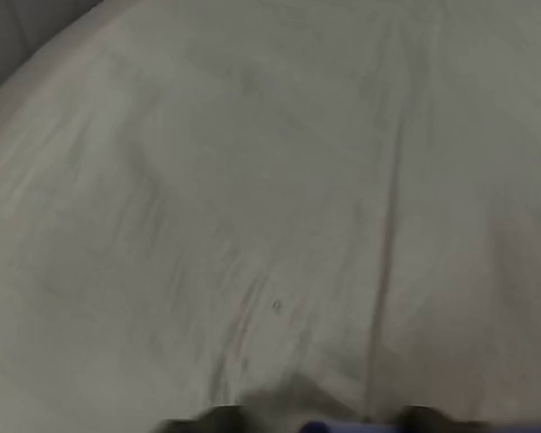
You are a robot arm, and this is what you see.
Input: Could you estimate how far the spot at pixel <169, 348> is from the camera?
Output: 0.105 metres
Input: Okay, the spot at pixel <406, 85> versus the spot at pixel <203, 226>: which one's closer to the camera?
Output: the spot at pixel <203, 226>
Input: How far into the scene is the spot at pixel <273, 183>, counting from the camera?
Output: 0.141 metres
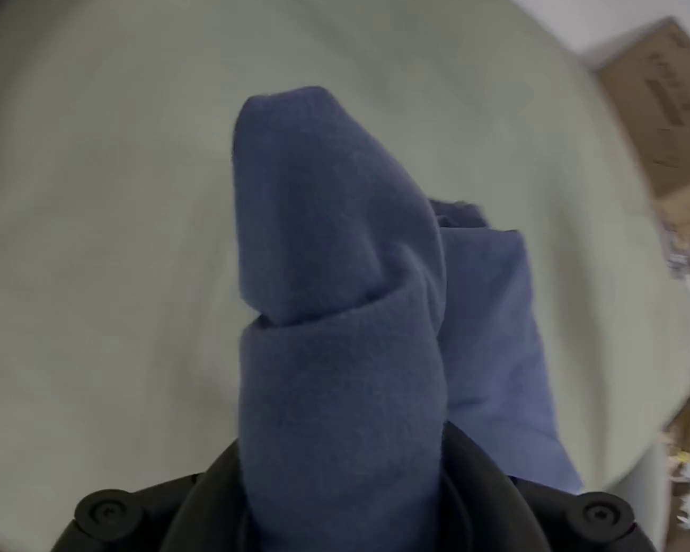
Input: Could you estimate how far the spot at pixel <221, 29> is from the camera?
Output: 0.175 metres
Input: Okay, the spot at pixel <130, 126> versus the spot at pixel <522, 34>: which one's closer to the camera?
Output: the spot at pixel <130, 126>
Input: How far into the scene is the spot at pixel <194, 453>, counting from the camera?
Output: 0.121 metres
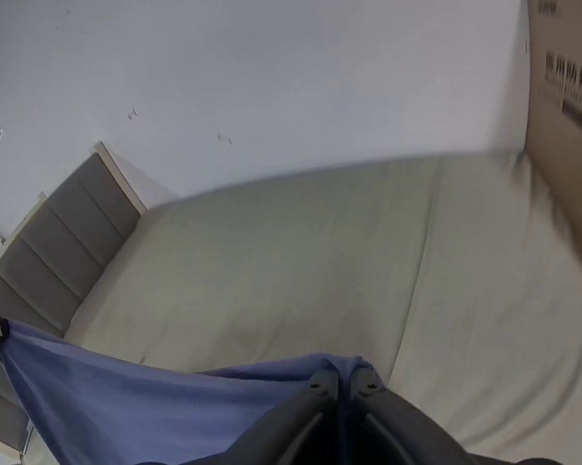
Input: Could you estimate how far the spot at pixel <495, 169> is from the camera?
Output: 0.585 metres
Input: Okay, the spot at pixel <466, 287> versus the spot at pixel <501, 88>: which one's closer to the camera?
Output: the spot at pixel <466, 287>
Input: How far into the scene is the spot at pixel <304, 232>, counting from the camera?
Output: 0.650 metres
